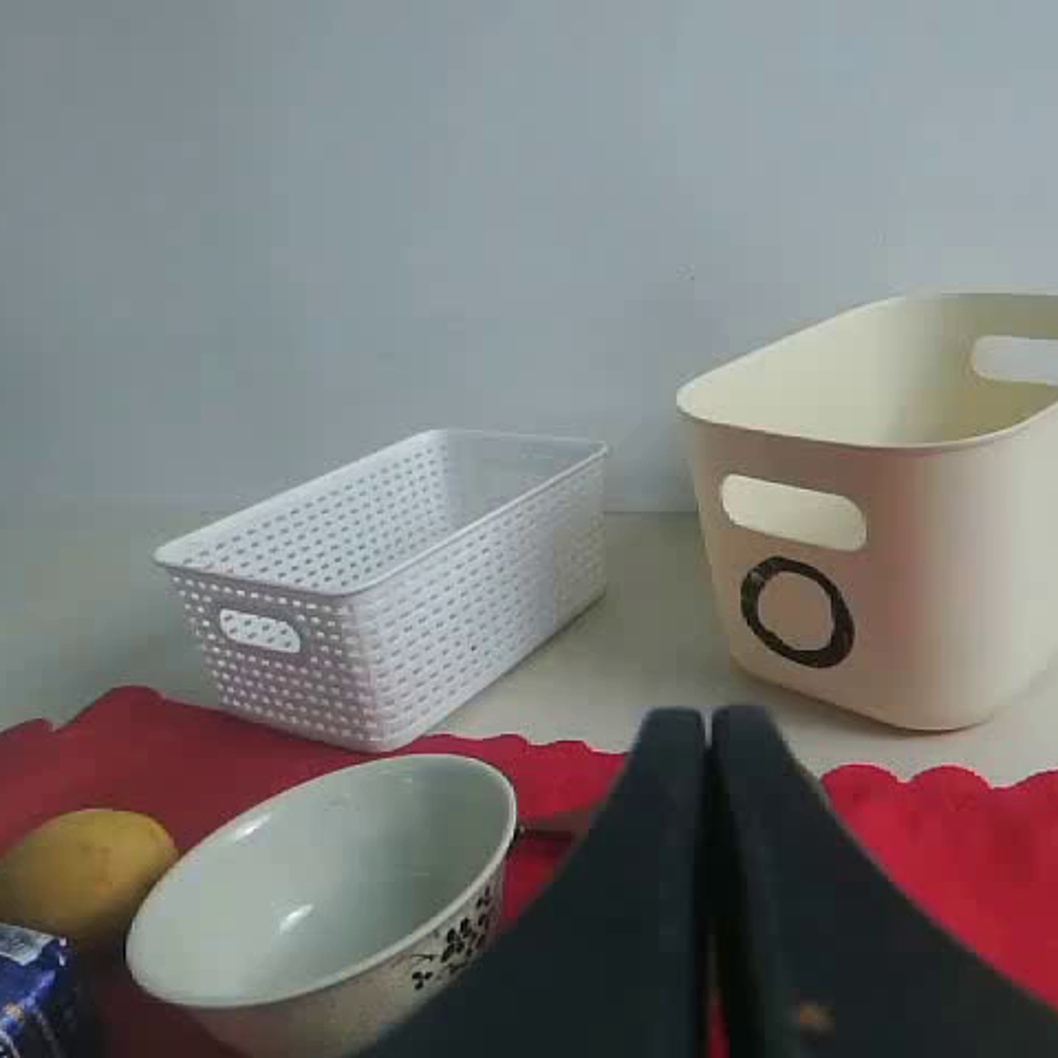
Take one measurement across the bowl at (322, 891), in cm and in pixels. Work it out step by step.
Physical size ≈ 12.1 cm
Edges: (189, 1013), (505, 777)
Apparent size = √((505 − 189)² + (1013 − 777)²) = 394 px
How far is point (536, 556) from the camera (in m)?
0.58
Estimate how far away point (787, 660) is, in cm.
51.2
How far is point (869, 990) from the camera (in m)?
0.07
